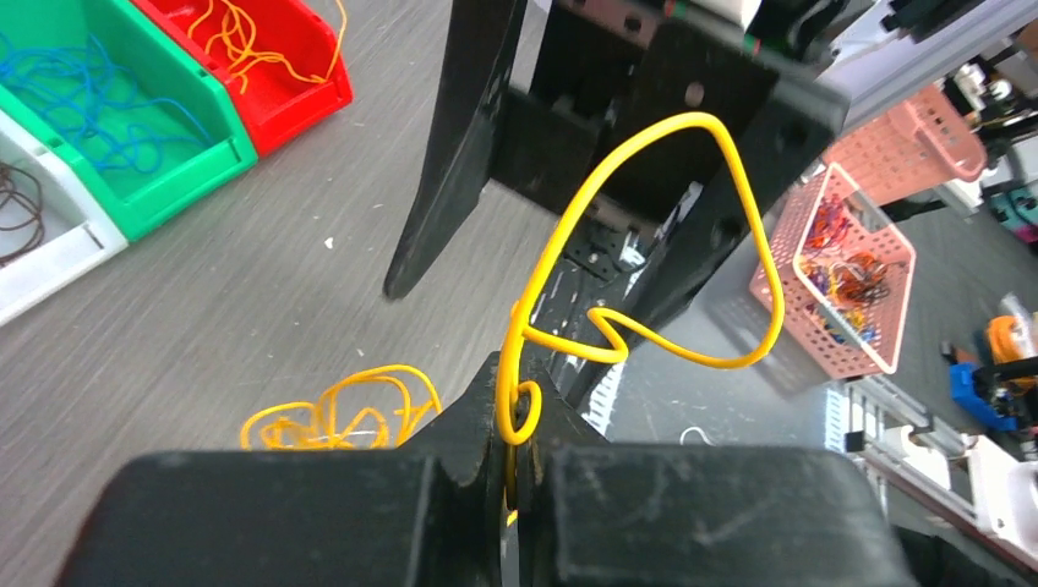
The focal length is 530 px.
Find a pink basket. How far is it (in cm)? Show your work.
Position in the image: (852, 357)
Edges: (782, 213), (900, 344)
Span in the image = sqrt((900 - 782)**2 + (344 - 213)**2) = 176 px
Actual span ~ 24.9 cm
Depth = focal length * actual span / span in the image = 530 * 24.9 / 176 = 75.0 cm
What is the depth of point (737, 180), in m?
0.153
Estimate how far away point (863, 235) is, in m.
0.850
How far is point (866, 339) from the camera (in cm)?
75.5
